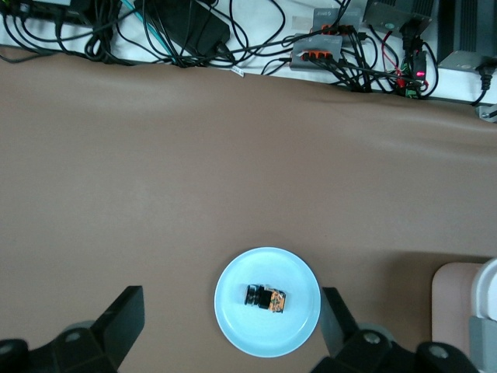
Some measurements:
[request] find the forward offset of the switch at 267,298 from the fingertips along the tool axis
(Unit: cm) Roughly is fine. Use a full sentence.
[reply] Counting only the direction the gripper points, the switch at 267,298 is ahead of the jaw tips by 34 centimetres.
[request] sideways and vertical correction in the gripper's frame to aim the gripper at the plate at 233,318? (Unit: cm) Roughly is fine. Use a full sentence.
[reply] To line the gripper up with the plate at 233,318 in its own frame, it should move 2 centimetres left and 20 centimetres down.
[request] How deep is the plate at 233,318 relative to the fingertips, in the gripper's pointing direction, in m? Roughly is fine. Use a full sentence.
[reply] In the gripper's forward direction, the gap from the tips to the plate at 233,318 measures 0.35 metres.
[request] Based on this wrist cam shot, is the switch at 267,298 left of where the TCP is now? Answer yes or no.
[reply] No.
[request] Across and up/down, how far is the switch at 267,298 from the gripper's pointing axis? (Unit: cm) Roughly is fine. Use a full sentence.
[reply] The alignment correction needed for the switch at 267,298 in the end effector's frame is 4 centimetres right and 15 centimetres down.
